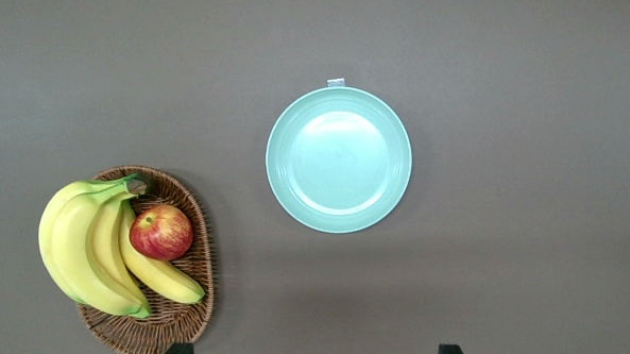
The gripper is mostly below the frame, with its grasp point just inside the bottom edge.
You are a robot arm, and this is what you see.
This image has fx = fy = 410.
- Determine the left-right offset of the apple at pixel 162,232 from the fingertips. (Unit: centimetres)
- left by 22.6 centimetres
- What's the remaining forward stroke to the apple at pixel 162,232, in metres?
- 0.368 metres
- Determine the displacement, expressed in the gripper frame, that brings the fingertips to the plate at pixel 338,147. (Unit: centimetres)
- right by 0.3 centimetres, up by 9.5 centimetres, forward by 41.8 centimetres
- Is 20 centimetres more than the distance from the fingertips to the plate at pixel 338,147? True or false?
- false
